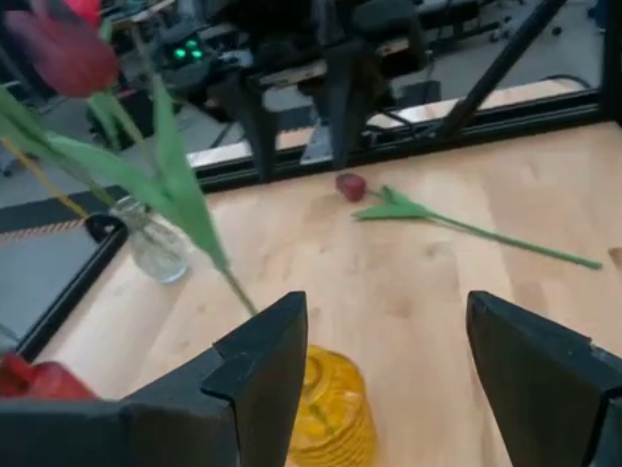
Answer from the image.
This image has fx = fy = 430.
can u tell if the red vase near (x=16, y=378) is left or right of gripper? Left
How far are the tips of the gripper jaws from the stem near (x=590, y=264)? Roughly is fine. 36cm
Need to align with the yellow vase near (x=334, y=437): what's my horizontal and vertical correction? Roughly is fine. Left by 2cm; down by 14cm
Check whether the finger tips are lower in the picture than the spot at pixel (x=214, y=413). No
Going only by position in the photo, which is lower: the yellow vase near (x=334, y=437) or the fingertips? The yellow vase near (x=334, y=437)
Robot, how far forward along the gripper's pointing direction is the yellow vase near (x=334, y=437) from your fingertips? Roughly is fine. 10cm
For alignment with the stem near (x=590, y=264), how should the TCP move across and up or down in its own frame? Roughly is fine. Right by 21cm; down by 10cm
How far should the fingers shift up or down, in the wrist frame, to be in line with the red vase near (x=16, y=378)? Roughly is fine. Down by 15cm
